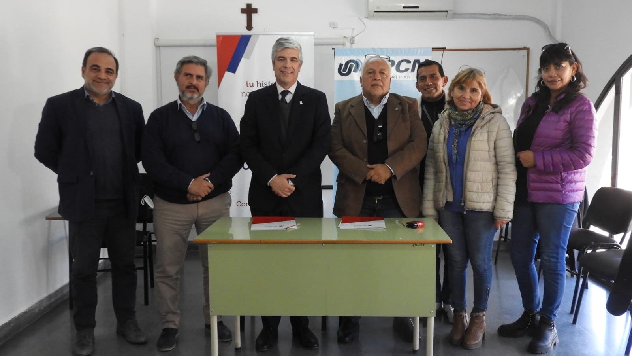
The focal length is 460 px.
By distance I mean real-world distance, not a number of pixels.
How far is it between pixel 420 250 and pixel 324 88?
124 inches

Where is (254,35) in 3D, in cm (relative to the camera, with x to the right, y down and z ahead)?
(-62, -145, 472)

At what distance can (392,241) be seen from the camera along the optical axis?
2205mm

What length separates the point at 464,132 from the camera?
8.57 ft

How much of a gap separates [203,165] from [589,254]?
254 centimetres

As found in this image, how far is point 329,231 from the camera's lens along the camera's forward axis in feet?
7.88

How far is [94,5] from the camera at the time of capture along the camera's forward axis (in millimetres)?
4152

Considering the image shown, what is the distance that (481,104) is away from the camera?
8.52 ft

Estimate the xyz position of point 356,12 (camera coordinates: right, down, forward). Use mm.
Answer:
(437, -1797, 5062)

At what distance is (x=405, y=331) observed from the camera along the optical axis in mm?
2863

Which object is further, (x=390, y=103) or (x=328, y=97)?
(x=328, y=97)

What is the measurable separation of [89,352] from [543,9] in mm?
5293

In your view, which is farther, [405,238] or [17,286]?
[17,286]

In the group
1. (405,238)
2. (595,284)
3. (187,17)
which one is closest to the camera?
(405,238)

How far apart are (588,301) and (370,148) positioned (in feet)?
7.33

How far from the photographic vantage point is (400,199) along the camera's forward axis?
276cm

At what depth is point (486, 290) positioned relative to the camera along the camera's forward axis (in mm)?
2648

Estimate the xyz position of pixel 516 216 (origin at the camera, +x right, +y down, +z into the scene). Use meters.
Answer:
(1.18, 0.23, 2.74)

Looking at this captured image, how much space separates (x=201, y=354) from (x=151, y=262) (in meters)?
1.40

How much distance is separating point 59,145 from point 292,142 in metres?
1.33

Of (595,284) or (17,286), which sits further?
(595,284)

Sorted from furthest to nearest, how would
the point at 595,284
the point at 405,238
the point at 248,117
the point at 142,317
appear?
the point at 595,284 → the point at 142,317 → the point at 248,117 → the point at 405,238

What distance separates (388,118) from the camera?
276 cm
